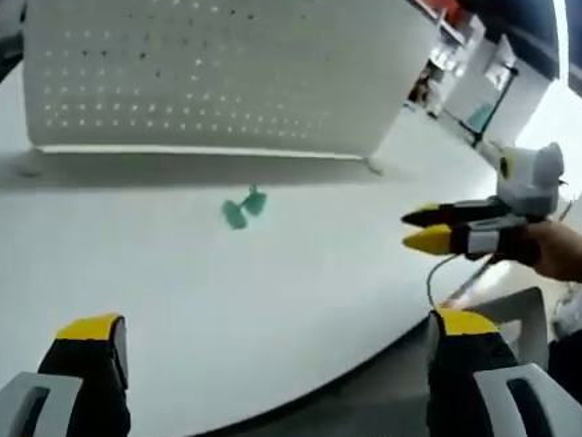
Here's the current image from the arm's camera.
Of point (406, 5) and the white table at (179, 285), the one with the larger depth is point (406, 5).
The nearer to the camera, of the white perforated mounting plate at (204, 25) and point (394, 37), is the white perforated mounting plate at (204, 25).
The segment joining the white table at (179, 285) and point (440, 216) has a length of 29.9 centimetres.
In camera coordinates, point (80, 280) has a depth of 22.2 centimetres.
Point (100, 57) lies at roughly 24.8 centimetres from the camera.
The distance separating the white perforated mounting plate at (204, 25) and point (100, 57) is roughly 14.0 centimetres.
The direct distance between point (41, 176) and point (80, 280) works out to 17.5 centimetres.
